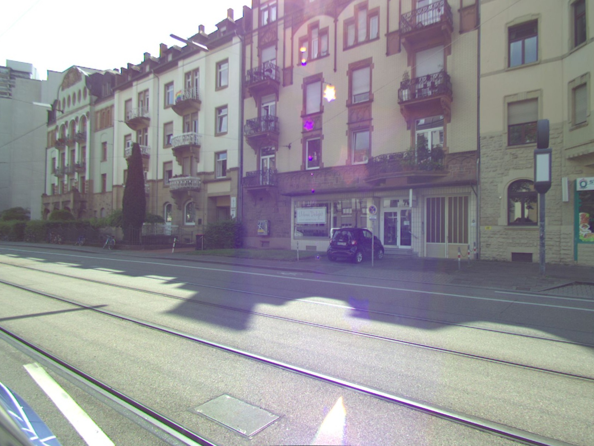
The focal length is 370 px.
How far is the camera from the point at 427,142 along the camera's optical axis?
19722 millimetres

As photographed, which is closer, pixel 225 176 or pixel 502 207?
pixel 502 207

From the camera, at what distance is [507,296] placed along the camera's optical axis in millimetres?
9644

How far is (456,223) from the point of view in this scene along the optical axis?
704 inches

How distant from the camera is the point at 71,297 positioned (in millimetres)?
8137

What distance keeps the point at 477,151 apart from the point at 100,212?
3924 centimetres

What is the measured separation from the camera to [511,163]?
16.2m

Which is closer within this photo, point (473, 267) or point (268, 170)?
point (473, 267)

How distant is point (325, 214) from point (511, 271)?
1133 cm

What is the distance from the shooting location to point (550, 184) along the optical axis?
1151 centimetres

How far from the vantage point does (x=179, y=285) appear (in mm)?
10184

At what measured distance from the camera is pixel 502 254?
16.4 m

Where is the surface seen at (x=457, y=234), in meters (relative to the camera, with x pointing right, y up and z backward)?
(7.95, -0.54, -18.06)

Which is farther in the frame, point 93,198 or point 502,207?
point 93,198

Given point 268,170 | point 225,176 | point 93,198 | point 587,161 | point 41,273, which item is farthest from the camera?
point 93,198

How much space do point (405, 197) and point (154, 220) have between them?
1941 centimetres

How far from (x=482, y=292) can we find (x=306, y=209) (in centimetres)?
1898

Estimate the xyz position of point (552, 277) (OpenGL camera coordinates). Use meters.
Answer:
(8.36, -1.74, -11.81)

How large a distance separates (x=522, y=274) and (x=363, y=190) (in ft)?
29.7

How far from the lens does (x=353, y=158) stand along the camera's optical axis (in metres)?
21.8

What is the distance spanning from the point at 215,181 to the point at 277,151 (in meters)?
6.85

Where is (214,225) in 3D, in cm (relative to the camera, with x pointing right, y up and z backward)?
(-668, -16, -3016)

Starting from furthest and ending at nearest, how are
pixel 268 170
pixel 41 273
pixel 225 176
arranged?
pixel 225 176
pixel 268 170
pixel 41 273
